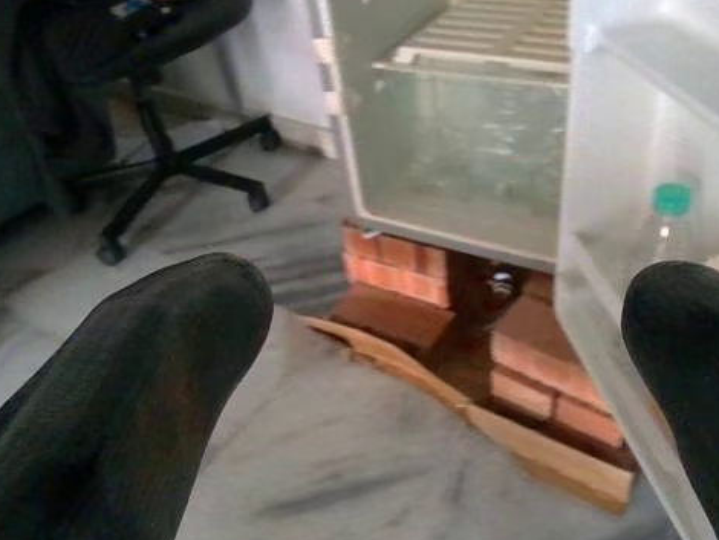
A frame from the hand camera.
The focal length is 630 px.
How far does the camera sit from point [384, 162]?
Answer: 94.0 centimeters.
what is distance of point [551, 86] to the camera
Answer: 72.0 centimeters.
How much is the distance from point [384, 162] to point [491, 175]?
Answer: 16.3 centimeters.
